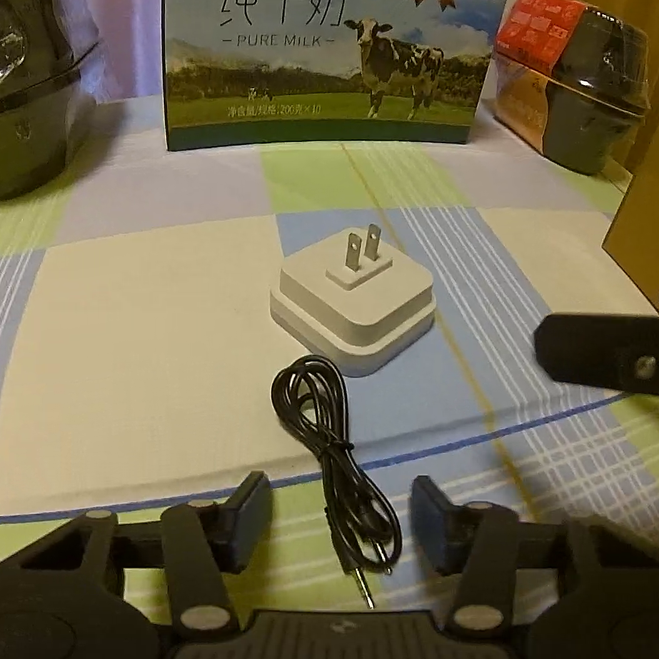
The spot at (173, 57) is 7.9 centimeters above the tabletop.
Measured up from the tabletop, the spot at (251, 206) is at 0.0 centimeters.
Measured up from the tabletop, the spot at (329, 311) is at 2.4 centimeters.
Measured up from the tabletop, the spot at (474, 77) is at 7.0 centimeters.
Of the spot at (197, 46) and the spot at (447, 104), the spot at (447, 104) is lower.
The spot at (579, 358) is 8.4 centimeters above the tabletop.
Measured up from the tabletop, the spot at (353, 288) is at 2.8 centimeters.
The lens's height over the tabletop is 15.5 centimeters.
